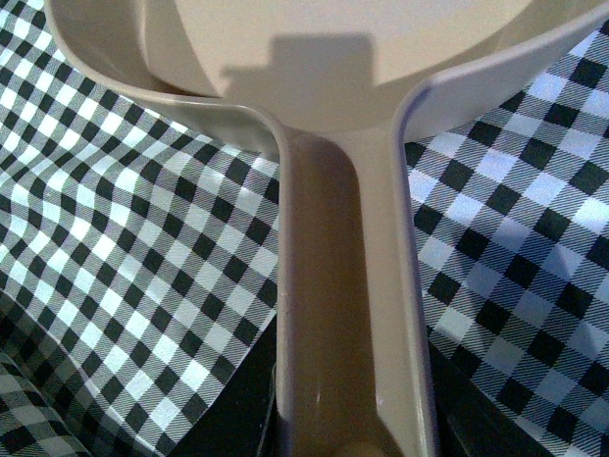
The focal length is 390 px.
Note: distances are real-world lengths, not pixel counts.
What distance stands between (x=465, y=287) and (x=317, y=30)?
0.127 metres

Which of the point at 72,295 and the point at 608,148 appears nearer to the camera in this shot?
the point at 608,148

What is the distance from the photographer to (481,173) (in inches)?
6.06

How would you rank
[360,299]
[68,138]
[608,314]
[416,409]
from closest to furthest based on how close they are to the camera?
[416,409] → [360,299] → [608,314] → [68,138]

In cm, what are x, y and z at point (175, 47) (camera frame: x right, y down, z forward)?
(-6.0, -8.4, 18.3)

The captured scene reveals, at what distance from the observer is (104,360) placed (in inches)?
7.61

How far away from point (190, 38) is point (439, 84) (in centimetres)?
14.1

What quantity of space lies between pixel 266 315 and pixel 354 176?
9.5 cm

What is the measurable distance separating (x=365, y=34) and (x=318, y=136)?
3.56 inches

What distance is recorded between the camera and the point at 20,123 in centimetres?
23.7

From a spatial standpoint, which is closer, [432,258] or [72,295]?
[432,258]

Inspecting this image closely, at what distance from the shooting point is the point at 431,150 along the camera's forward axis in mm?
161

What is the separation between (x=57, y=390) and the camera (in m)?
0.196

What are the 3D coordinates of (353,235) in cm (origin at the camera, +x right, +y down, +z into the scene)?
(1.2, 0.2, 9.4)

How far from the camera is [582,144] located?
0.146 meters

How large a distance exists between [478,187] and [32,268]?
9.09 inches

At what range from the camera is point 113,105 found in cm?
21.8

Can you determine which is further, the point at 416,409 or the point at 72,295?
the point at 72,295

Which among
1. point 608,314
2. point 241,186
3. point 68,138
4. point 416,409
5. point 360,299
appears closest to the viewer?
point 416,409

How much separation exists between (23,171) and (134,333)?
119mm

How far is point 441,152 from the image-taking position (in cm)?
15.9

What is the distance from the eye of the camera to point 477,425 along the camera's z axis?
0.068m

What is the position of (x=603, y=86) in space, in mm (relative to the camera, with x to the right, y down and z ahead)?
(115, -54, 150)
